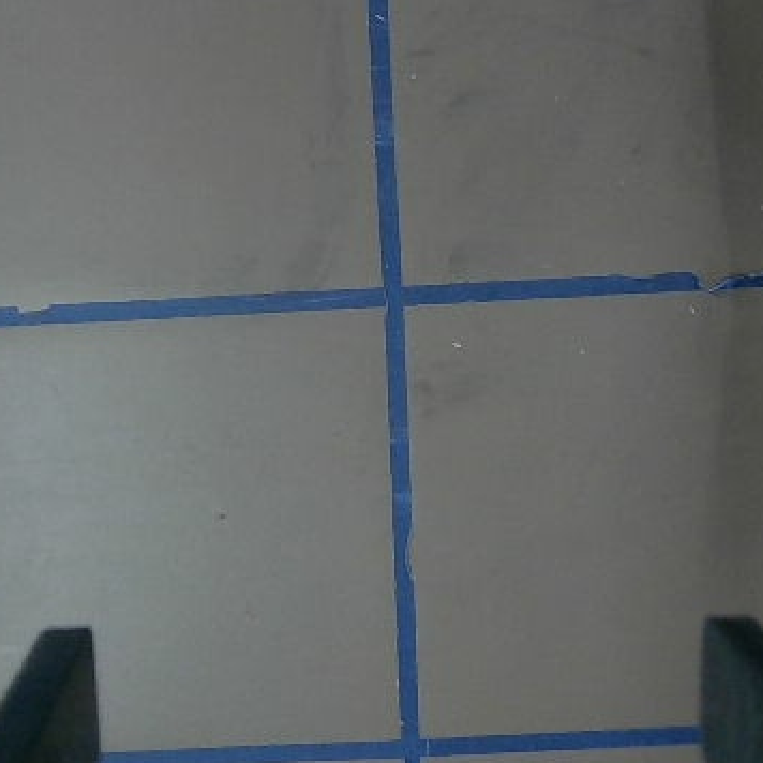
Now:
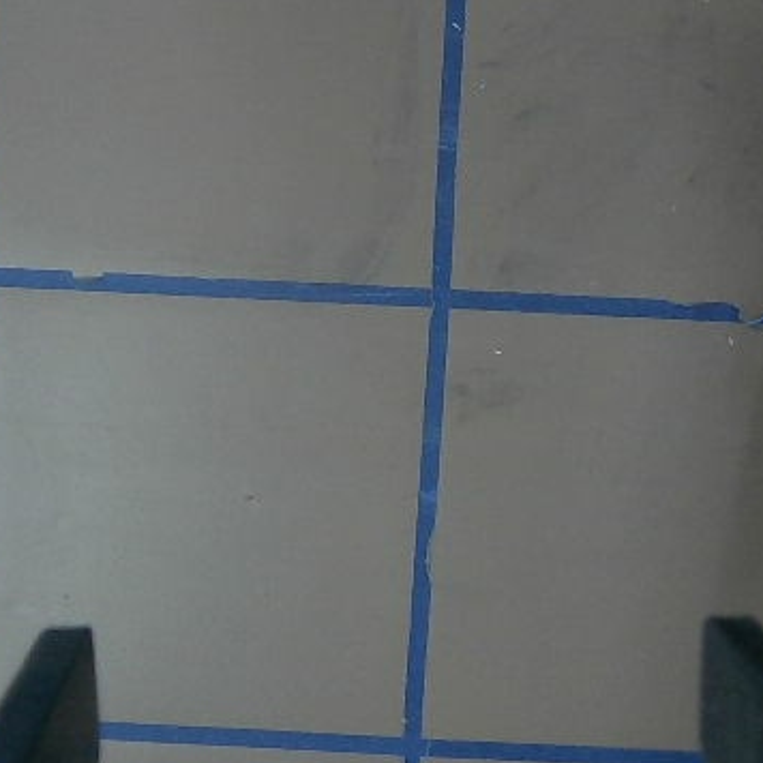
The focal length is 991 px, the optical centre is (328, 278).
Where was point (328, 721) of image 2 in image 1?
[325, 731]
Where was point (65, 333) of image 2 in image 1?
[17, 370]
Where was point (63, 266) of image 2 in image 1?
[8, 303]
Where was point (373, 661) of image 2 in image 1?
[363, 667]
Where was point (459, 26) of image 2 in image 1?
[383, 18]
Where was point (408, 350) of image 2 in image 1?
[365, 352]
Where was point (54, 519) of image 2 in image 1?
[28, 557]
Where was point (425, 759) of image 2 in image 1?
[425, 760]
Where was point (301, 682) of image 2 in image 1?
[292, 695]
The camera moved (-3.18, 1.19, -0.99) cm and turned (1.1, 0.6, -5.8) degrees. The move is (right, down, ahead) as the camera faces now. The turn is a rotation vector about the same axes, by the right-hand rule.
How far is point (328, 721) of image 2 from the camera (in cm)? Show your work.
Same point in image 1: (325, 731)
Lens distortion: small
Corrected for the turn = (325, 731) rotated by (-1.1, -0.6, 5.8) degrees = (267, 751)
Disparity in x = 267 - 328 = -61 px
Pixels from centre = 267 - 328 = -61 px
Depth = (focal length × move right - pixels from centre × move ahead) / disparity = (991 × (-3.18) - (-61) × (-0.99)) / (-61) = (-3151.38 - 60.39) / (-61) = -3211.77 / (-61) = 52.7 cm
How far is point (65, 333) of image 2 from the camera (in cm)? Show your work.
Same point in image 1: (17, 370)
Lens distortion: small
Corrected for the turn = (17, 370) rotated by (-1.1, -0.6, 5.8) degrees = (-4, 357)
Disparity in x = -4 - 65 = -69 px
Pixels from centre = -4 - 328 = -332 px
Depth = (focal length × move right - pixels from centre × move ahead) / disparity = (991 × (-3.18) - (-332) × (-0.99)) / (-69) = (-3151.38 - 328.68) / (-69) = -3480.06 / (-69) = 50.4 cm
